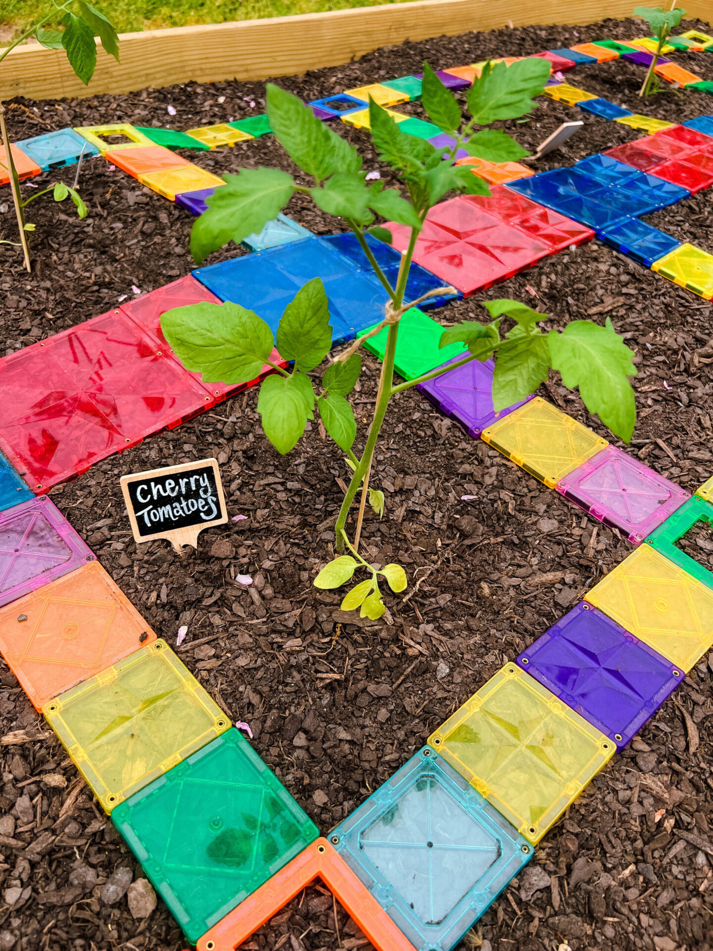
length estimate for the purple magnetic tile seen at x=601, y=671 - 74 millimetres
width of the yellow magnetic tile seen at x=523, y=749 in scene - 72 millimetres
the magnetic tile seen at x=212, y=830 real width - 75 millimetres
the chalkboard plant marker seen at x=175, y=502 grip opening - 54 millimetres
